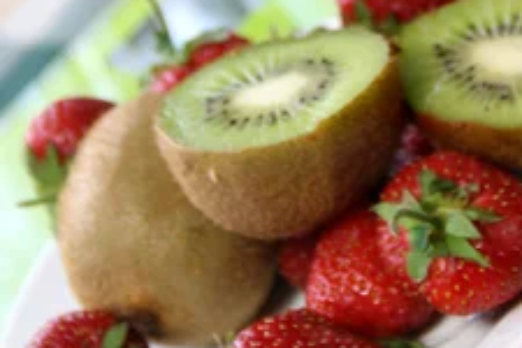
The kiwi half at (151, 240) sits 63.7 cm from the camera.
From the camera's viewpoint, the farther of the spot at pixel (182, 237) and the spot at pixel (135, 47) is the spot at pixel (135, 47).
By my estimate, the spot at pixel (393, 314) is 61.3 cm from the camera.
Looking through the camera, the spot at pixel (509, 256) is about 60.0 cm away.
The distance from the spot at pixel (393, 314) to the kiwi half at (151, 240) is 5.9 cm.
